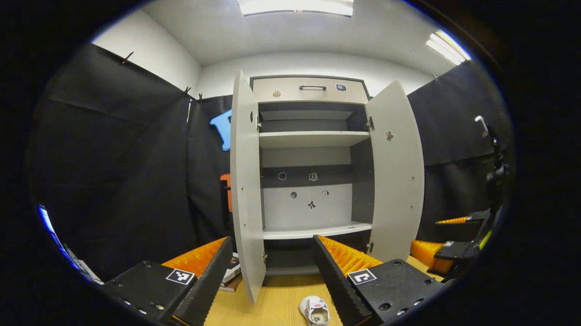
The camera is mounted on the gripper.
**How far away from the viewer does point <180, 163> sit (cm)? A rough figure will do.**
roughly 90 cm

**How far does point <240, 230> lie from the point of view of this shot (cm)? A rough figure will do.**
roughly 30 cm

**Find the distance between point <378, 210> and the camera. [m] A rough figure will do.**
roughly 0.53 m

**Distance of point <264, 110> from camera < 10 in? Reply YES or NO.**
NO

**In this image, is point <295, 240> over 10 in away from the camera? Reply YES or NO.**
YES

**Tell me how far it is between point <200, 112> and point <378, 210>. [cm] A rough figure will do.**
roughly 137 cm

